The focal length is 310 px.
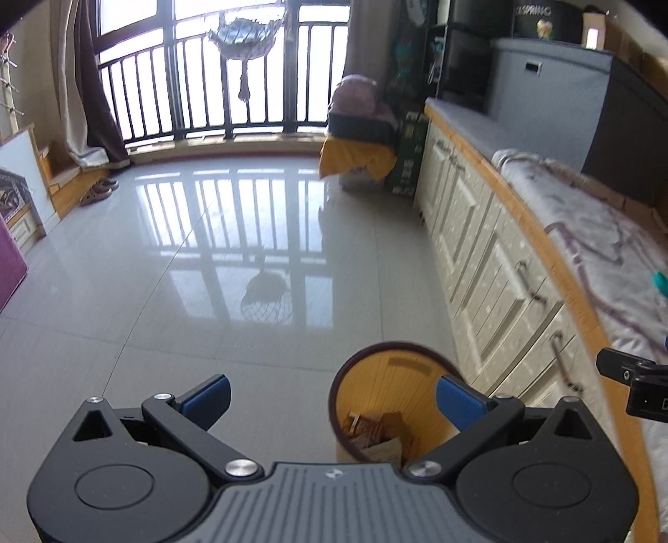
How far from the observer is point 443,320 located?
955 millimetres

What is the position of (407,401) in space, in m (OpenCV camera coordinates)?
(0.168, 0.220, 0.670)

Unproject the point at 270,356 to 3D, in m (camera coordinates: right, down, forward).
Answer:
(-0.175, 0.143, 0.849)

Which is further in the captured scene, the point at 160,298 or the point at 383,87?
the point at 383,87

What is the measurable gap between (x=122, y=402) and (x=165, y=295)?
419mm

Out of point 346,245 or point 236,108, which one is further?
point 236,108

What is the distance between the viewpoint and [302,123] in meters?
1.84

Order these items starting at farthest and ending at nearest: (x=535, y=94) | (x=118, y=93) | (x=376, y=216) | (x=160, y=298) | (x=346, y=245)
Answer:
(x=118, y=93) > (x=376, y=216) > (x=346, y=245) > (x=160, y=298) > (x=535, y=94)

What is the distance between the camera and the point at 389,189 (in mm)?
1492

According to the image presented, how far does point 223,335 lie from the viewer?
88.6cm

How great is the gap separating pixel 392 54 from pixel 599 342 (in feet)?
5.72

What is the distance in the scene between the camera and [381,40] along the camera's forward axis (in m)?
1.24

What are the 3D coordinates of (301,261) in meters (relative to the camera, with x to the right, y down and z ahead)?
(-0.118, -0.160, 1.138)

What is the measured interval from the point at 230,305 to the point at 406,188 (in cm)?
103.5

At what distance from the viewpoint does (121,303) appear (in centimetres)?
94.4

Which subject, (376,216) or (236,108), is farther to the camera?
(236,108)

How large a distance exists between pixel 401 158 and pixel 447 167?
486 mm

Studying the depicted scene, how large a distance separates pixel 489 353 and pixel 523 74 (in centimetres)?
89.5

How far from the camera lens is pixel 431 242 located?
1158 millimetres

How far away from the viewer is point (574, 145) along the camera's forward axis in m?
0.52

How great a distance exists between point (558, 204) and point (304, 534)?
564 mm

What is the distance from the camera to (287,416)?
72.7 centimetres

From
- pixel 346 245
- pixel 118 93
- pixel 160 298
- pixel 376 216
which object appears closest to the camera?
pixel 160 298
